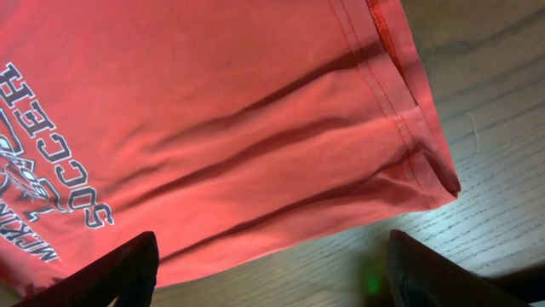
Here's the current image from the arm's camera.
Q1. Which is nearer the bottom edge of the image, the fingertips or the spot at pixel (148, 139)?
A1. The fingertips are closer to the bottom edge than the spot at pixel (148, 139).

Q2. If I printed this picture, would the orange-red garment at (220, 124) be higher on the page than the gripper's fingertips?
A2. Yes.

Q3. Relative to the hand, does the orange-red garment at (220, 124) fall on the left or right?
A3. That's left.

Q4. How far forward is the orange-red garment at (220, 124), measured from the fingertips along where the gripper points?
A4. Roughly 15.3 centimeters ahead of the tips.

